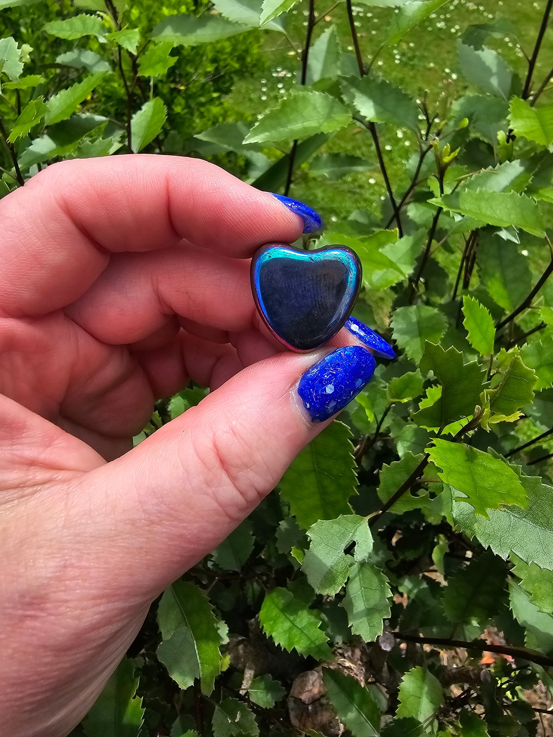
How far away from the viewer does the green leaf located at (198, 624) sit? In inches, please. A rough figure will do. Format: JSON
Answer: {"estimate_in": 10}
